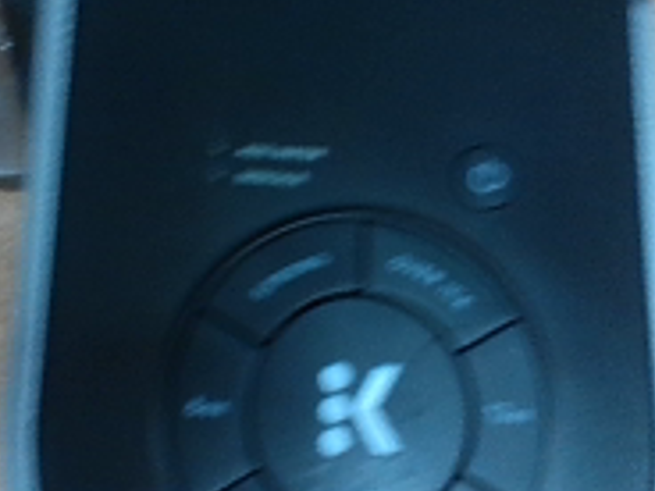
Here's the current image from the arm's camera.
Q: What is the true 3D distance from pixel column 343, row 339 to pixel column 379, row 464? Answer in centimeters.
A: around 2.2 centimetres
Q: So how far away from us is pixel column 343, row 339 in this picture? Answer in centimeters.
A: around 18.9 centimetres
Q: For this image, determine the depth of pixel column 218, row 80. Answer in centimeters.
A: around 19.5 centimetres
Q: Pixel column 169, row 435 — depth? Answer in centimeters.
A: around 18.0 centimetres
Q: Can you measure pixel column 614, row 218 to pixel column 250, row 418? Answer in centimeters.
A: around 7.8 centimetres
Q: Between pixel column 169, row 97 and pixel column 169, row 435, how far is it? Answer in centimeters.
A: around 5.9 centimetres
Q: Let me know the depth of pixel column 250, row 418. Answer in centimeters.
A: around 18.3 centimetres
